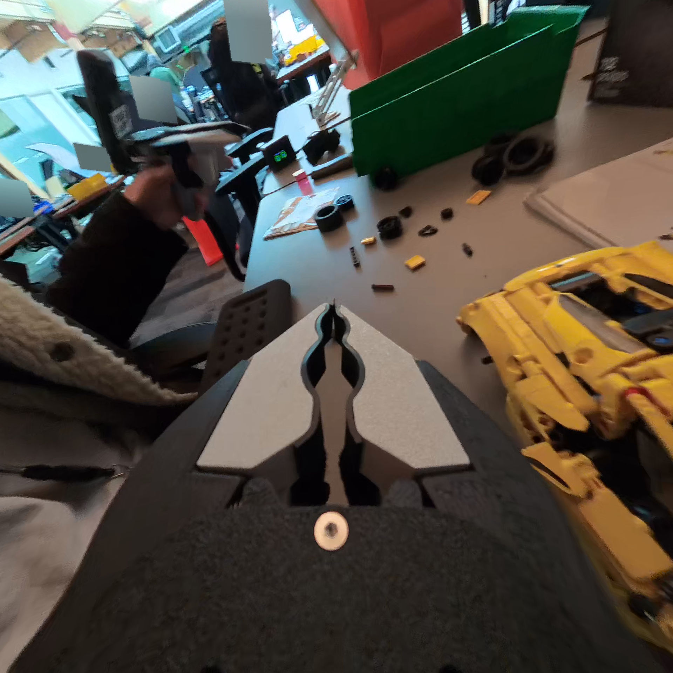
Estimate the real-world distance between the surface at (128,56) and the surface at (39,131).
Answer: 186.0 cm
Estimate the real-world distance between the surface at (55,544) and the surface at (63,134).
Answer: 675.6 cm
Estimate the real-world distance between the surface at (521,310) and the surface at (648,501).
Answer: 10.0 cm
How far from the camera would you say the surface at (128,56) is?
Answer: 460.1 cm
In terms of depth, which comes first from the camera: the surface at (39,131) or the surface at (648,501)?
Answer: the surface at (648,501)
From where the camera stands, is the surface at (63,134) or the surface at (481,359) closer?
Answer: the surface at (481,359)
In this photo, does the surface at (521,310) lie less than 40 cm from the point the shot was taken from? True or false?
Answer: true
